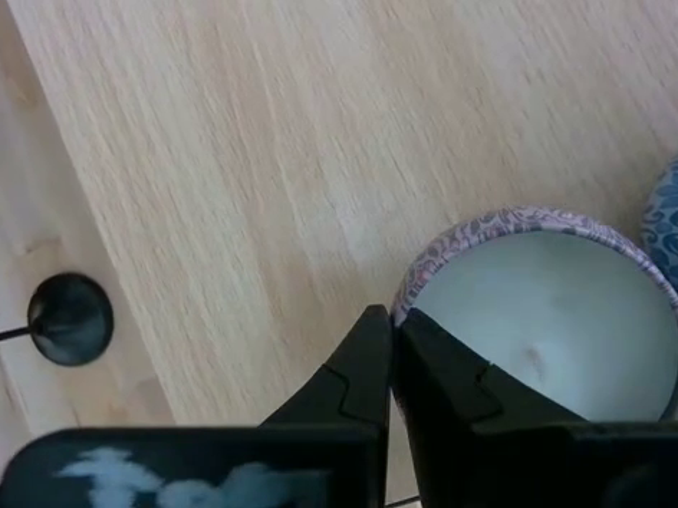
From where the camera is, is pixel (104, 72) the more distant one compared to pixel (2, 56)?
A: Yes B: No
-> B
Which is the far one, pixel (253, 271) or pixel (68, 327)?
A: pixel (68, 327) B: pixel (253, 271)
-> A
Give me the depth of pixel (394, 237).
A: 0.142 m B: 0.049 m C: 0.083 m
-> A
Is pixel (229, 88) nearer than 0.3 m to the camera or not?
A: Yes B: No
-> A
